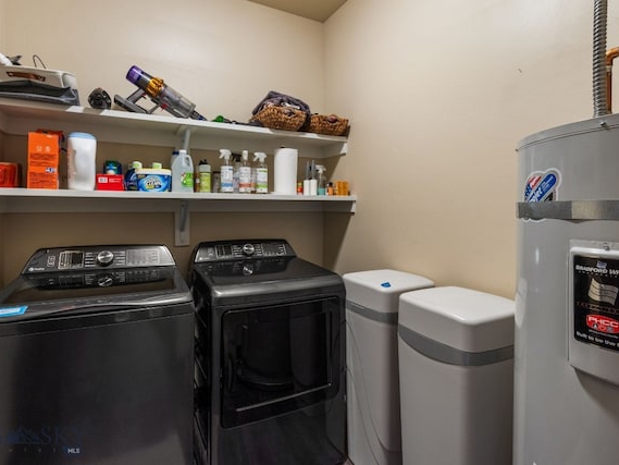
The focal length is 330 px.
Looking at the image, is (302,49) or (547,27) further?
(302,49)

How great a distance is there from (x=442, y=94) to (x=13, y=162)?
6.78 feet

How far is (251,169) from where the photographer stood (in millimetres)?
1915

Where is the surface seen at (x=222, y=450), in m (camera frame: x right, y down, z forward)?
(-0.35, 0.88, 1.34)

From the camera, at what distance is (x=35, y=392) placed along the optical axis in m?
1.01

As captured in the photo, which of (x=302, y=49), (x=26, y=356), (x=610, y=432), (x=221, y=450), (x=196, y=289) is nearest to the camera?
(x=610, y=432)

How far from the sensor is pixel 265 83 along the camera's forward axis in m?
2.22

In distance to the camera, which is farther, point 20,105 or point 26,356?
point 20,105

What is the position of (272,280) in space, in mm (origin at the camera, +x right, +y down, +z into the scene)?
(-165, 213, 1467)

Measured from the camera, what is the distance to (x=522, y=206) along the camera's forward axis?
0.83 m

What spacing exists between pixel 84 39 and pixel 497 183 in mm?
2115

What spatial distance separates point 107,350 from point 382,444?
1.17 m

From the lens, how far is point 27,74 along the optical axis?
133 cm

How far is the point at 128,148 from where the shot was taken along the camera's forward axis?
183 cm

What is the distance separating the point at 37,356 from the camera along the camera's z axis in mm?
1005

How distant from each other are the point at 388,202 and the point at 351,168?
1.36 ft

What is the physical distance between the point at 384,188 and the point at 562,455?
1.36 meters

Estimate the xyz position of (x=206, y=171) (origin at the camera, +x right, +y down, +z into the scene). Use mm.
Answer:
(-576, -338, 1831)

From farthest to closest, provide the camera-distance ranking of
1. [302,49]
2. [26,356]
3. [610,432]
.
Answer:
[302,49]
[26,356]
[610,432]

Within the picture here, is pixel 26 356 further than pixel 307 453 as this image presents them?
No

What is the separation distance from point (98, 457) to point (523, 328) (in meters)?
1.36

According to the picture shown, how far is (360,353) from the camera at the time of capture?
60.2 inches

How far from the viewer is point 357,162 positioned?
208cm
